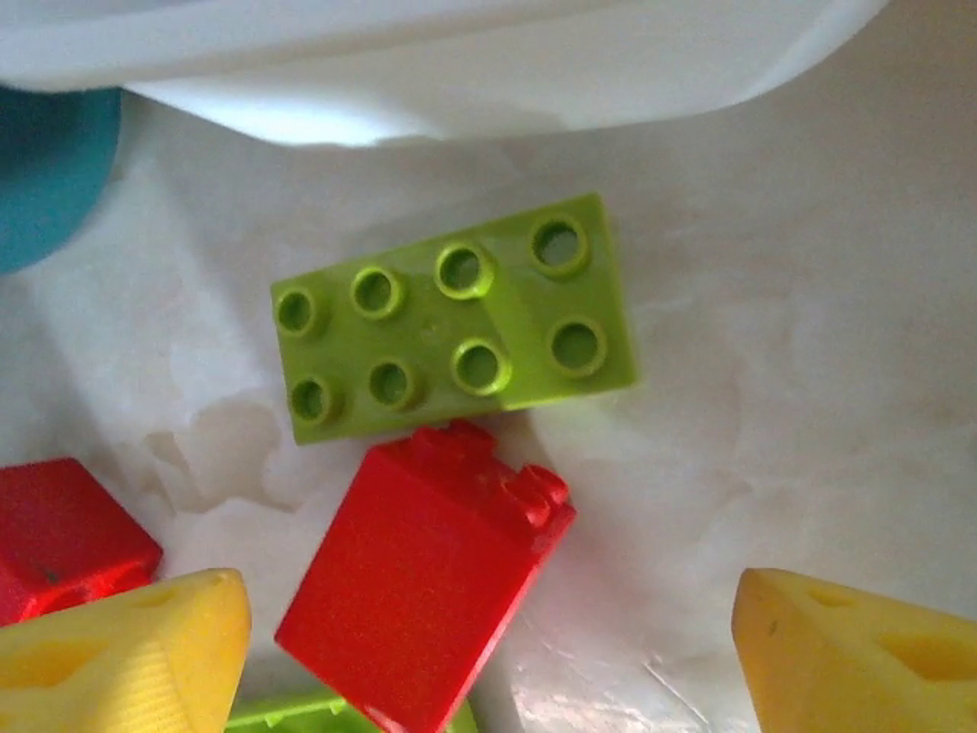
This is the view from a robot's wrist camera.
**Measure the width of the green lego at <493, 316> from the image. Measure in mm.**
30 millimetres.

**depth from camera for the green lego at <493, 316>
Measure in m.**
0.097 metres.

